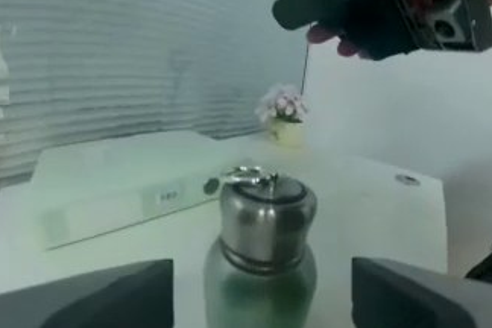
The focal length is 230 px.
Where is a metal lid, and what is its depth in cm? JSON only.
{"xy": [266, 214], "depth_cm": 10.1}
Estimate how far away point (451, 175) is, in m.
0.691
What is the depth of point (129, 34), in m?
0.410
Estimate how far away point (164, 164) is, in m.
0.325
